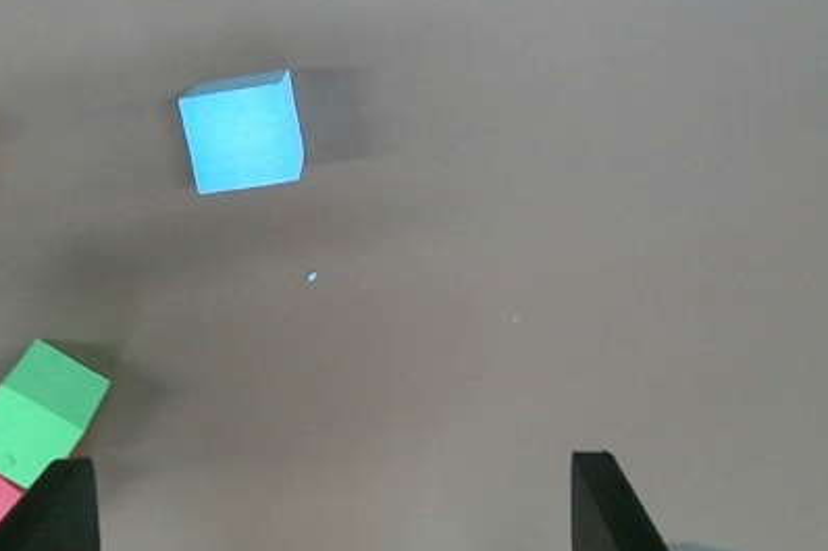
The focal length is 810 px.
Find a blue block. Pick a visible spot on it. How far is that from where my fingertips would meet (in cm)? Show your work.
Where the fingertips would meet: pixel (334, 468), depth ≈ 16.4 cm
Blue block: pixel (242, 121), depth ≈ 46.6 cm
Ahead = object depth - fingertip depth = 46.6 - 16.4 = 30.2 cm
Right of the fingertips ≈ -7.3 cm
Down from the fingertips ≈ -9.1 cm
Total distance = √(ahead² + right² + down²) = √(30.2² + (-7.3)² + (-9.1)²) = 32.4 cm
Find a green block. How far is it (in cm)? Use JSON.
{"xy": [42, 406], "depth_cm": 50.8}
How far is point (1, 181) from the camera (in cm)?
52.9
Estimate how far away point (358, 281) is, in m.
0.56
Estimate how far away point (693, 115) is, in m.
0.54
